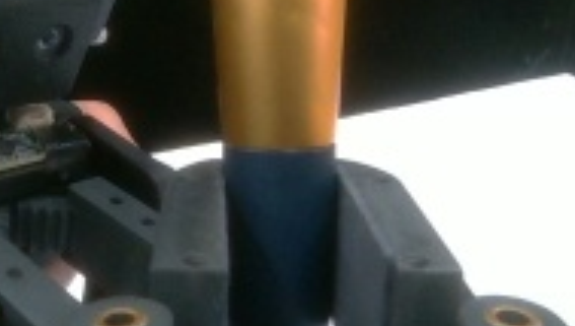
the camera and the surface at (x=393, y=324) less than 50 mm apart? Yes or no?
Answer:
No.
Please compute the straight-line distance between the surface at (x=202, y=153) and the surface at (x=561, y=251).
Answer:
About 224 mm.
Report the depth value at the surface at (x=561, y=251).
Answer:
It's 362 mm away.
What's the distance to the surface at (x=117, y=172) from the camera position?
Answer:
160 mm or so.
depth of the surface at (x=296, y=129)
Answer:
The depth is 83 mm.
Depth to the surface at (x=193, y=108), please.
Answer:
Its depth is about 822 mm.
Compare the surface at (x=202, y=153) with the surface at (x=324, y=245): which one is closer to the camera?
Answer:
The surface at (x=324, y=245) is closer.
